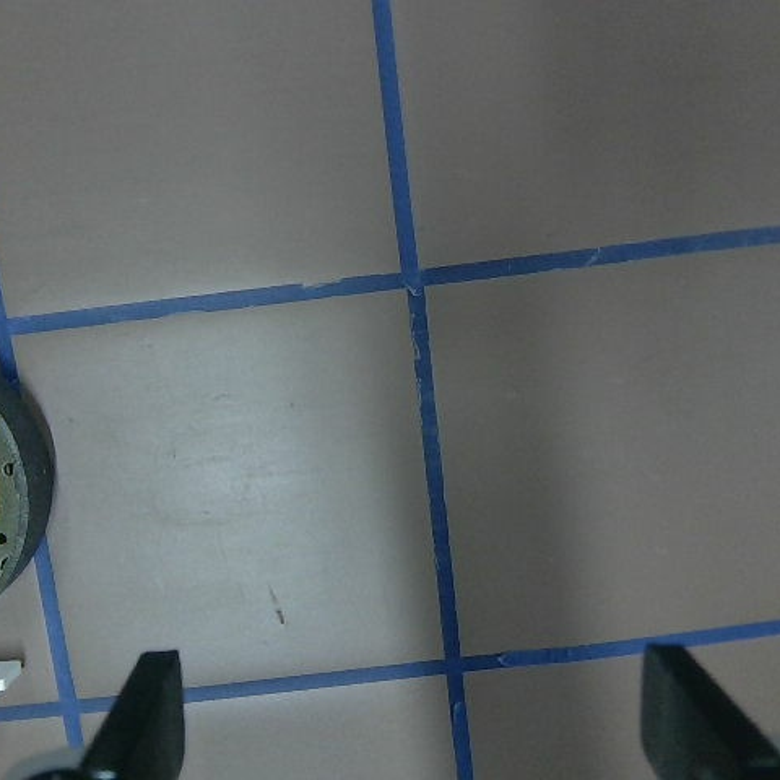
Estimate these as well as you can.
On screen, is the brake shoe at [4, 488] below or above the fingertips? above
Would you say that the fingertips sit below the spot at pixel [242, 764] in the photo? no
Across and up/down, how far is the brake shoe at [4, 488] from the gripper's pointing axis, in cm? left by 21.3 / down by 2.8
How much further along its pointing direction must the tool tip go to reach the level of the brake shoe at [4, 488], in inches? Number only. 10.6
